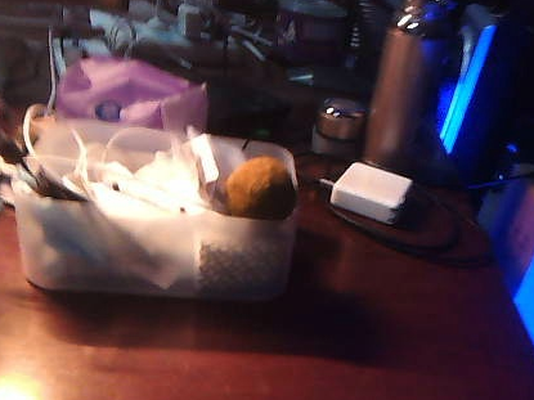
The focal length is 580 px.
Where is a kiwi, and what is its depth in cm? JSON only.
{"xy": [259, 189], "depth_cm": 46.2}
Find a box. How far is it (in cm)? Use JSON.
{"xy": [148, 259], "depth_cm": 47.2}
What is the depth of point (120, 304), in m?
0.478
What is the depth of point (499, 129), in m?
1.049
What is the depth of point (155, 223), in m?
0.455
